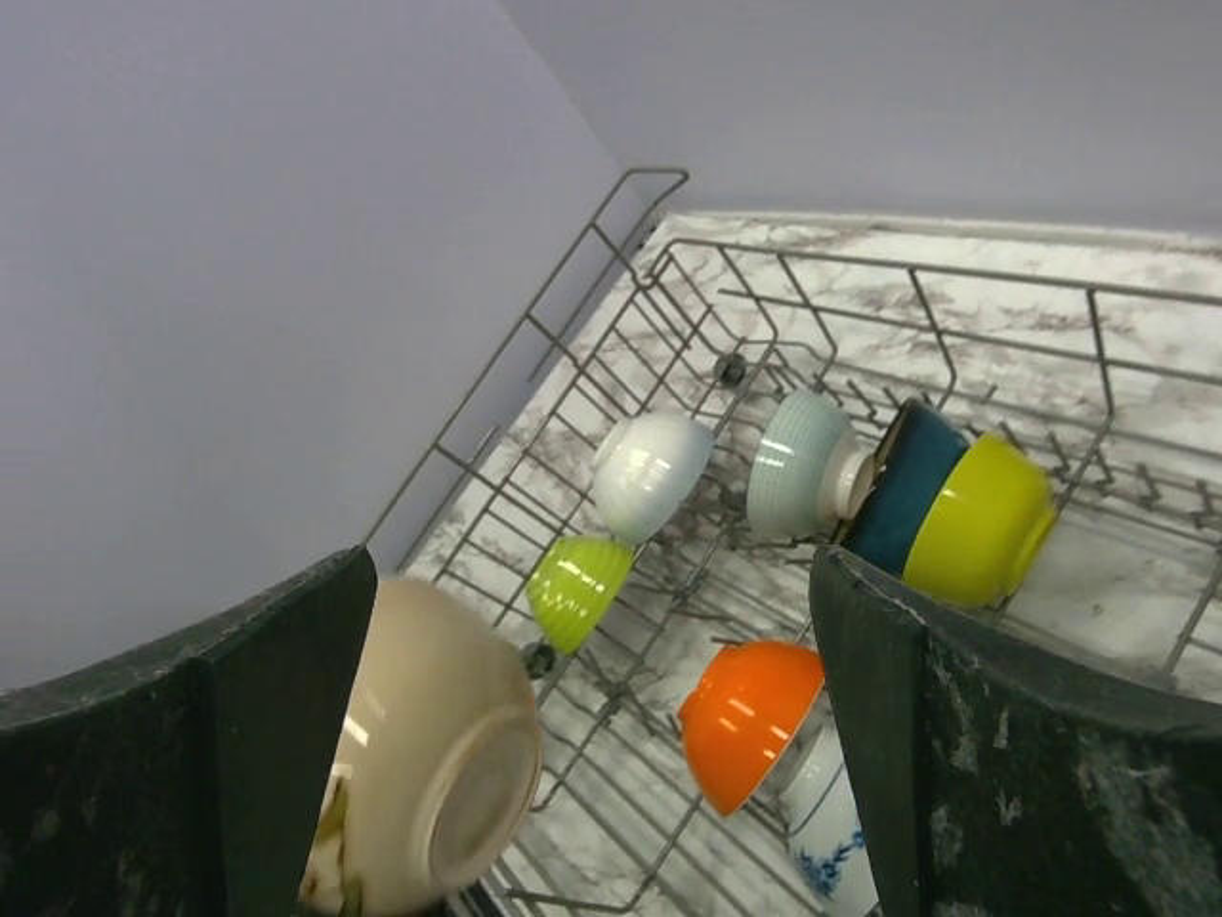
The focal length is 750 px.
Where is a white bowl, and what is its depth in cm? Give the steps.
Position in the image: (652, 459)
Endpoints: (607, 526), (681, 415)
Span in pixels = √((681 - 607)² + (526 - 415)²) = 133 px
Actual span ≈ 10.7 cm
Distance from the camera = focal length · actual span / span in pixels = 750 · 10.7 / 133 = 60.3 cm
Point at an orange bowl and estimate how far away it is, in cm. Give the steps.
Position in the image: (749, 705)
Endpoints: (697, 782), (789, 644)
Span in pixels = √((789 - 697)² + (782 - 644)²) = 166 px
Actual span ≈ 9.9 cm
Distance from the camera = focal length · actual span / span in pixels = 750 · 9.9 / 166 = 44.7 cm
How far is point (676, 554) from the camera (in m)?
0.681
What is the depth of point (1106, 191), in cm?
58.4
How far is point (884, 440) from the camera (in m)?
0.484
